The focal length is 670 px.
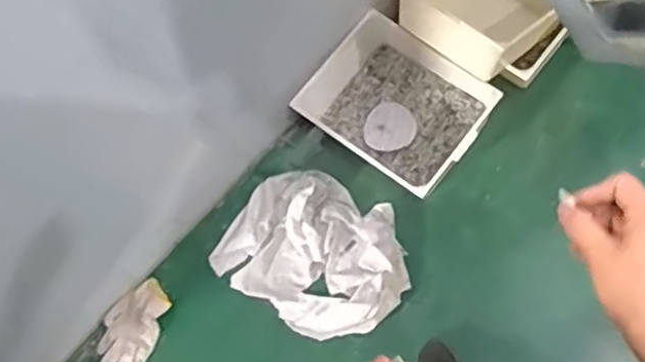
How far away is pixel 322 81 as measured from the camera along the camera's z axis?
1.523 metres

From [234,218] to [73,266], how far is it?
0.309 m

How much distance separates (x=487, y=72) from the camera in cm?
129.2

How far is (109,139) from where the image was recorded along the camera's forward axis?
4.076ft

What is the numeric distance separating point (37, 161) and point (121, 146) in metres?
0.140

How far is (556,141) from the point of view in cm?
142.0

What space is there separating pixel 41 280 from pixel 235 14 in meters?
0.579

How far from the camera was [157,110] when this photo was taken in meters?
1.272

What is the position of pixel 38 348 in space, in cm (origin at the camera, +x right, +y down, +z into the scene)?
(-51.0, 32.1, 146.3)

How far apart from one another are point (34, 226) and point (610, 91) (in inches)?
44.31

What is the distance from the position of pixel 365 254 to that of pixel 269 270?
0.693 feet

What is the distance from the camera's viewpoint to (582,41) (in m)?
0.799

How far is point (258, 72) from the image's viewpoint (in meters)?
1.388

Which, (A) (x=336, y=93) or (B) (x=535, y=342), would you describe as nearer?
(B) (x=535, y=342)

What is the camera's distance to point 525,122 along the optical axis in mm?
1430

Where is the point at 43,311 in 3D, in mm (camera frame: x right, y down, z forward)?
(-482, 241, 1410)

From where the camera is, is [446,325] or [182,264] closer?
[446,325]

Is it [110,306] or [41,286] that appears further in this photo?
[110,306]

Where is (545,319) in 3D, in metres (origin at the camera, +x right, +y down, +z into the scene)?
(0.480, 0.300, 1.383)

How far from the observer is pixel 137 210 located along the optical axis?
1413 mm

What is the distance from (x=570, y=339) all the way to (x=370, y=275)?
17.67 inches
